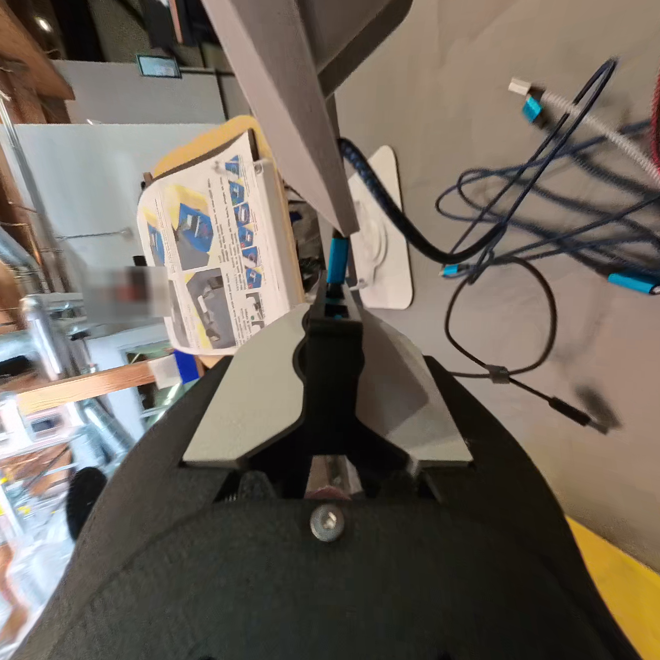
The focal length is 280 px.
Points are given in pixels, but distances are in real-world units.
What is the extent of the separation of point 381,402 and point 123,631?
0.061 meters

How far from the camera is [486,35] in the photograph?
22.8 centimetres

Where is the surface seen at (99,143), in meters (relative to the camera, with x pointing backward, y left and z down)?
(-3.643, 3.032, -2.453)

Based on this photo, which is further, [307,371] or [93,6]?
[93,6]

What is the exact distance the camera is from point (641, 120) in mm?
161

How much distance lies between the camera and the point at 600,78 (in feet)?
0.564

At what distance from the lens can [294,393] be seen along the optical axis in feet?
0.261

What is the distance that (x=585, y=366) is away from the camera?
0.709ft

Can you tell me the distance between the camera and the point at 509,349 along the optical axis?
0.275m

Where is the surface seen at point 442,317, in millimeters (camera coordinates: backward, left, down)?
(-353, -144, -16)

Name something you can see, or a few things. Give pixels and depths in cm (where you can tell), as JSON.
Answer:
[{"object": "printed sheet", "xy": [214, 250], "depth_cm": 41.2}, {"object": "flat black USB hub", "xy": [335, 310]}]

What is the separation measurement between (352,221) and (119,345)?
4384 millimetres

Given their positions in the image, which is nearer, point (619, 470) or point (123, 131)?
point (619, 470)

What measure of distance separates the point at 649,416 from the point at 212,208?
0.497m

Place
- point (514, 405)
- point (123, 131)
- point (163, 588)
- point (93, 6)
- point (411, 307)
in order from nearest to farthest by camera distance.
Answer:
point (163, 588) → point (514, 405) → point (411, 307) → point (123, 131) → point (93, 6)

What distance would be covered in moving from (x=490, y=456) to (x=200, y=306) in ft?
1.522

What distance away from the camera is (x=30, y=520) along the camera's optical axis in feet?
8.257

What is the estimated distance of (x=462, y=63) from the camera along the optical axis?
0.252m
